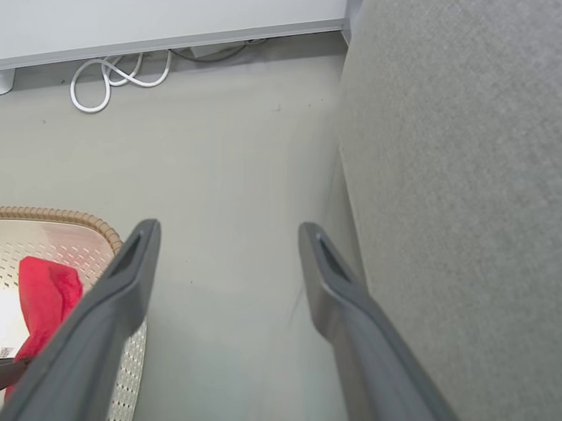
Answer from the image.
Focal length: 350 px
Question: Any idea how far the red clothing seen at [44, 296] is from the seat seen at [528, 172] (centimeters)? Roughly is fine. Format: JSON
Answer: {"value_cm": 37}

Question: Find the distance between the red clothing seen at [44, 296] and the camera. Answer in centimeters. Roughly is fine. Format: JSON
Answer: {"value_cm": 31}

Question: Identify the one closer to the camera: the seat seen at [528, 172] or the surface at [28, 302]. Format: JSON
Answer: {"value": "seat seen at [528, 172]"}

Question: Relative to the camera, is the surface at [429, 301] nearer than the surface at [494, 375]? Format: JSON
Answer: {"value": false}

